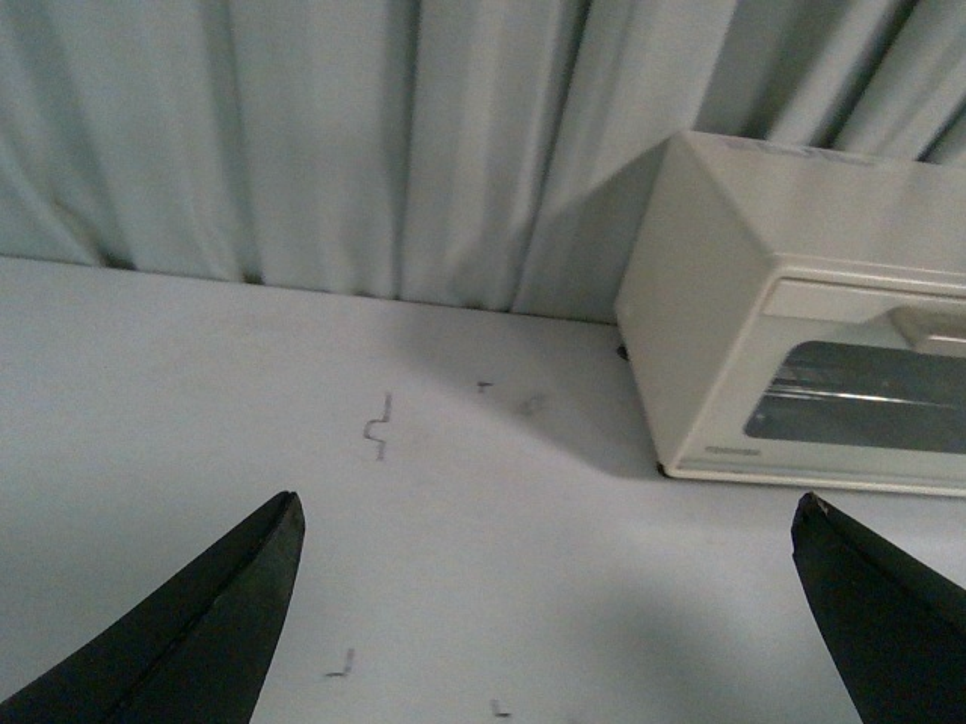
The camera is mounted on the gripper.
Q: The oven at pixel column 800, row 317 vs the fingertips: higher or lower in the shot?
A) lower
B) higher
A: B)
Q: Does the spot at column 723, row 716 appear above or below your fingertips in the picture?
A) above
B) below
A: B)
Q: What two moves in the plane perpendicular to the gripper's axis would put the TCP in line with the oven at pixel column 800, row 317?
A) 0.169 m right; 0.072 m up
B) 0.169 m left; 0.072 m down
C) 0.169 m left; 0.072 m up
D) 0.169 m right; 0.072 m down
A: D)
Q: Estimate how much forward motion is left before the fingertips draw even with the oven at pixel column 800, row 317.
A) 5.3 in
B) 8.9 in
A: B)
